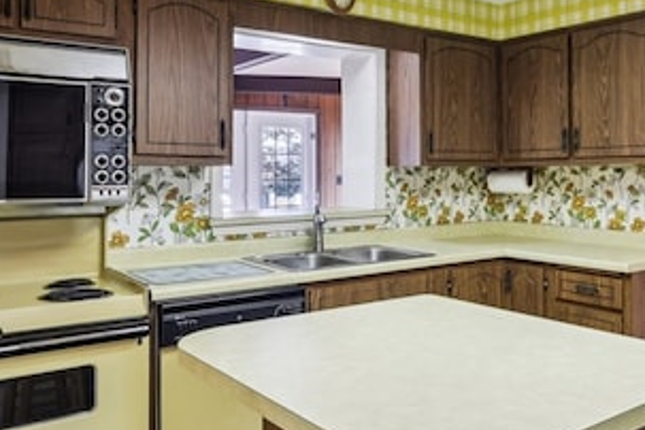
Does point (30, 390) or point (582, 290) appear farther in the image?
point (582, 290)

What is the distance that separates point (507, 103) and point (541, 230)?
83 cm

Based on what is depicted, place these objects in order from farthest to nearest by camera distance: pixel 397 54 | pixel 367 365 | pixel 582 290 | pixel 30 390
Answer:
pixel 397 54
pixel 582 290
pixel 30 390
pixel 367 365

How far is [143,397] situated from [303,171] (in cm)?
453

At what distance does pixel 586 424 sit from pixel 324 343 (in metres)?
0.70

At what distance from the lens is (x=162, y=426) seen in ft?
8.70

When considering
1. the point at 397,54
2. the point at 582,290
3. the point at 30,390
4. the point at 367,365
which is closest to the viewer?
the point at 367,365

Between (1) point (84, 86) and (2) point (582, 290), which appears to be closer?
(1) point (84, 86)

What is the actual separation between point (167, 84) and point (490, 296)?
194 cm

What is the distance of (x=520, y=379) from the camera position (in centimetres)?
132

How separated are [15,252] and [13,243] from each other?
4 cm

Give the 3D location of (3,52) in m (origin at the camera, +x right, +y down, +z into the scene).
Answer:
(-1.12, -0.58, 2.46)

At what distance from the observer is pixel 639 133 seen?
3.23 meters

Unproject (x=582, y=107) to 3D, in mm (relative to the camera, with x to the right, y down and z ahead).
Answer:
(1421, -589, 3511)

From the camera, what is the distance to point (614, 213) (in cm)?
370

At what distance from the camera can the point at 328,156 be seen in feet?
23.3

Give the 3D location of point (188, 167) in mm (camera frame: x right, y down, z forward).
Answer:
(-612, -232, 3198)

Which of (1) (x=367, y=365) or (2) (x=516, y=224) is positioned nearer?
(1) (x=367, y=365)

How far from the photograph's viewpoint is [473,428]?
42.6 inches

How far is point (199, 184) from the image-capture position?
3283 millimetres

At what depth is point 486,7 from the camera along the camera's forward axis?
4035 millimetres

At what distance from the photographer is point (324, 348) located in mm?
1595

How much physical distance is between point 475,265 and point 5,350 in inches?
84.6
